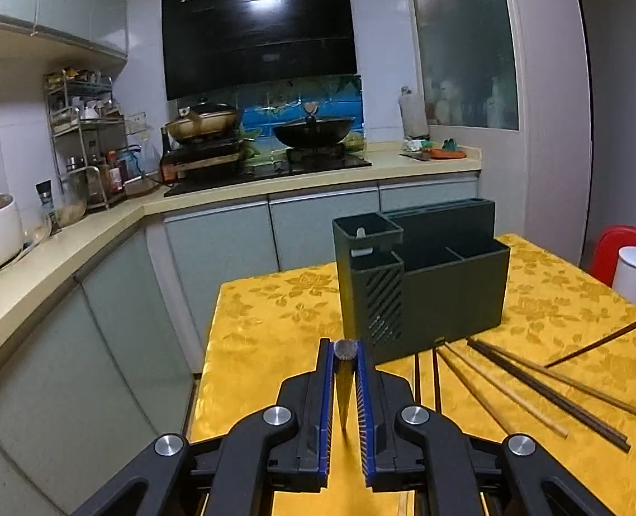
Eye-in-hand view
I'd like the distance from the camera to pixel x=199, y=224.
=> 1094 millimetres
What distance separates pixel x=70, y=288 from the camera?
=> 613 millimetres
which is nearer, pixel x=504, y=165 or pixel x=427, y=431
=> pixel x=427, y=431
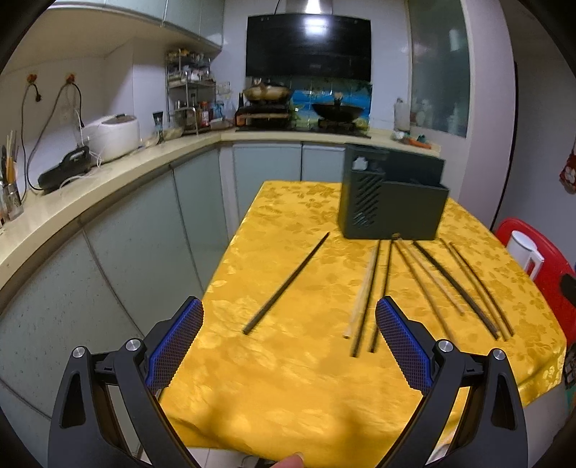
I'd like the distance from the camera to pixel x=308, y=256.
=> 346 millimetres
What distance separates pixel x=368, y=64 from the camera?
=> 1058 millimetres
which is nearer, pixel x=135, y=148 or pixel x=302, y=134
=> pixel x=135, y=148
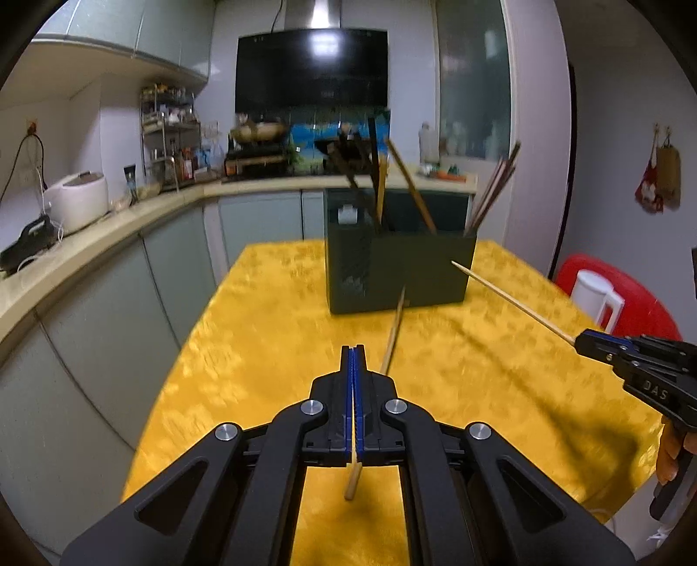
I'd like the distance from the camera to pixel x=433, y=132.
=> 1303 millimetres
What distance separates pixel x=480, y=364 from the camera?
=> 278 millimetres
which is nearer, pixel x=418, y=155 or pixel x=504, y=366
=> pixel x=504, y=366
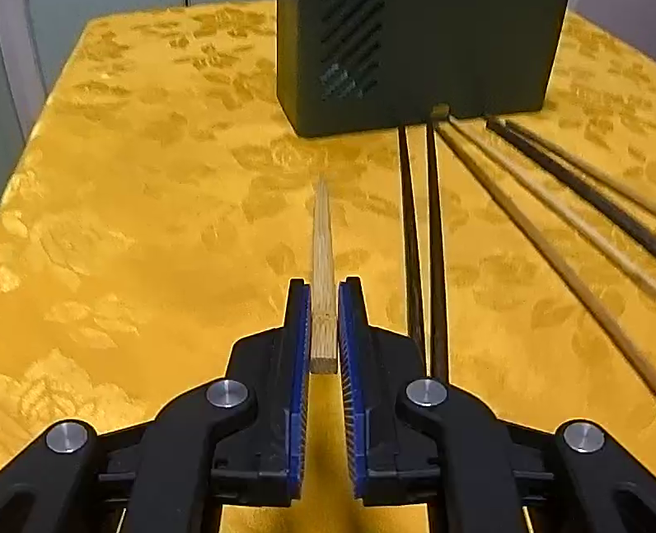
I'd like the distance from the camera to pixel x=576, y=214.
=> 287 millimetres
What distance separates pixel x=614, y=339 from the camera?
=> 218 millimetres
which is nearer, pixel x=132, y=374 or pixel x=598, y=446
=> pixel x=598, y=446
